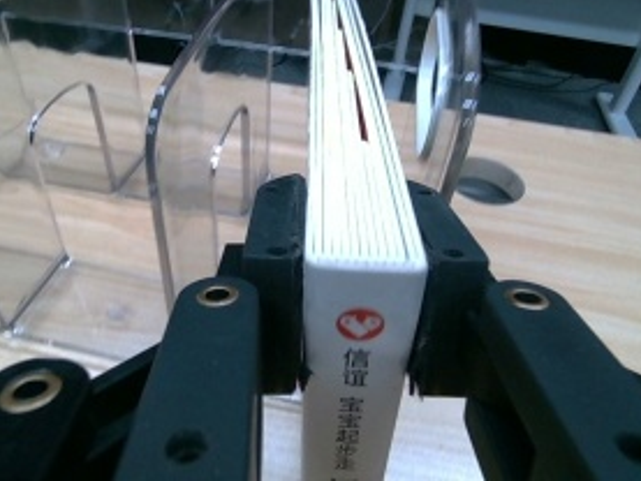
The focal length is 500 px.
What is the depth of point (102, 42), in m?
0.25
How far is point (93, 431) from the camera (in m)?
0.06
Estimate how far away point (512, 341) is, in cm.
6.4
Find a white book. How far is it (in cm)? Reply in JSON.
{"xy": [366, 267], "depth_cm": 7.3}
